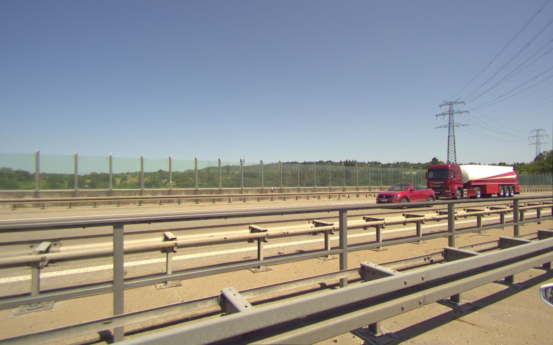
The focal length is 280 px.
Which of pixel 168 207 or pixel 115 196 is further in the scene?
pixel 115 196

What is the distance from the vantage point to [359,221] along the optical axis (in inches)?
210

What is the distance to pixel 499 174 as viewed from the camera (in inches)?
1252

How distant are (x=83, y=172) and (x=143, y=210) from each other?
6999 millimetres

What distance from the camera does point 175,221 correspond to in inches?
418

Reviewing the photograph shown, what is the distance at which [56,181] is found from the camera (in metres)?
18.5

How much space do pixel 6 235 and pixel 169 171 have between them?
13992 mm

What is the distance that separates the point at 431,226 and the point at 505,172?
1253 inches

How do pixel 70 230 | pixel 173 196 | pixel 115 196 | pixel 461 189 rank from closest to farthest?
1. pixel 70 230
2. pixel 115 196
3. pixel 173 196
4. pixel 461 189

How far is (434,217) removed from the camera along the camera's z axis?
7269 mm

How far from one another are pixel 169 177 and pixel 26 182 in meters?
8.49

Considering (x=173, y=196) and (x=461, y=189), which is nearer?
(x=173, y=196)

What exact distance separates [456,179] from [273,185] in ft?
57.6

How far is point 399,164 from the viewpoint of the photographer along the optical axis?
36.5 metres

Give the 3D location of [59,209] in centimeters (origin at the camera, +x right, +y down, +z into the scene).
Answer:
(-1300, 201, 1682)

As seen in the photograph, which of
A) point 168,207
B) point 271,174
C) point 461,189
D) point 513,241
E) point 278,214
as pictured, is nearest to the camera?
point 513,241

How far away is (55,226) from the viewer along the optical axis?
31.2 ft

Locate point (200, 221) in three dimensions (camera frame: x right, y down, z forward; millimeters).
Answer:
(-2954, 1708, 10785)

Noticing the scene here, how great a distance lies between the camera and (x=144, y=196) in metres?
19.9

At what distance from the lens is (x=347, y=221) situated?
224 inches

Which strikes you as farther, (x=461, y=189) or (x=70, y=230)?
(x=461, y=189)

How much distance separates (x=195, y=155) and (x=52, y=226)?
13468 millimetres

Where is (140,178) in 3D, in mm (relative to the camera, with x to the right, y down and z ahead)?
(-10166, 279, 20871)
